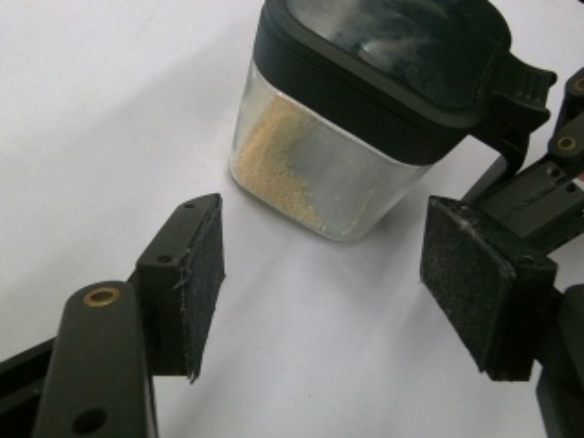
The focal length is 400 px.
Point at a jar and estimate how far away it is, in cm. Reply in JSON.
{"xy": [334, 172], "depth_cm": 14.5}
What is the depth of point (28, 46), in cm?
19.0
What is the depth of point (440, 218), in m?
0.097
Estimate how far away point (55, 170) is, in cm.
16.4
